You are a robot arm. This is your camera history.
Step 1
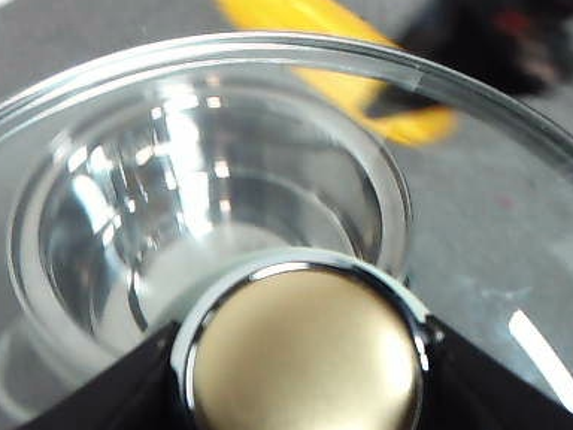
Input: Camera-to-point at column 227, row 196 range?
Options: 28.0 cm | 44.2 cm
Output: 44.2 cm
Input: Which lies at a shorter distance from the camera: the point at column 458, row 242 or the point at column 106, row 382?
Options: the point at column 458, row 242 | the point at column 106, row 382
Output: the point at column 106, row 382
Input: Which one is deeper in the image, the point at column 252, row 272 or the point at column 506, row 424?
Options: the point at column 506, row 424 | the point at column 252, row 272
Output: the point at column 252, row 272
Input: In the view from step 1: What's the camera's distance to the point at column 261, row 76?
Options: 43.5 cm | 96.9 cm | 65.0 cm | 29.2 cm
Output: 29.2 cm
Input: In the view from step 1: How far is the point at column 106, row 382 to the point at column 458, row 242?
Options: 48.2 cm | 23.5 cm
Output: 48.2 cm
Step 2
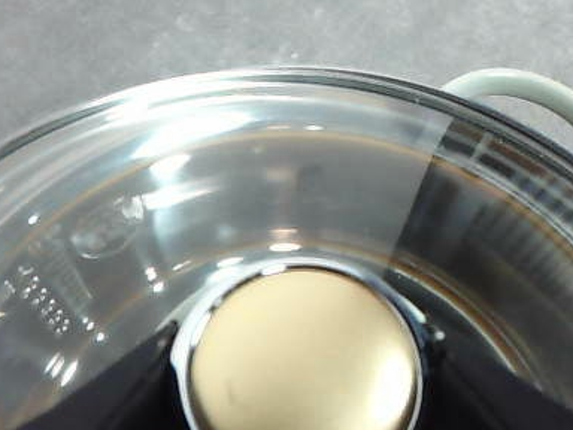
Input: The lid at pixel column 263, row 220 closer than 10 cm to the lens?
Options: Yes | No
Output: No
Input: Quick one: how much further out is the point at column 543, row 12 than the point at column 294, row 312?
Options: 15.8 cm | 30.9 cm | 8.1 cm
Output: 30.9 cm
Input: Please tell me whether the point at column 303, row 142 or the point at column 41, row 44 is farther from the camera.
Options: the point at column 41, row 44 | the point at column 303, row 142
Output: the point at column 41, row 44
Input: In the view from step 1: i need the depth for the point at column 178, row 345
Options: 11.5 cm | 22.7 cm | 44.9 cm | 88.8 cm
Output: 11.5 cm
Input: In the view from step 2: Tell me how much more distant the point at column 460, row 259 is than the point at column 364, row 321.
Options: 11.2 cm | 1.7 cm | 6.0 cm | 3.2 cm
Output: 11.2 cm
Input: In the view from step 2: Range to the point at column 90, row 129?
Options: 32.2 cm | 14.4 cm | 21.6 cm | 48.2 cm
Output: 21.6 cm
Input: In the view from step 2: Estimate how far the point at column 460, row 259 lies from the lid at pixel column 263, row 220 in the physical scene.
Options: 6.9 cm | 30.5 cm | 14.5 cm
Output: 6.9 cm
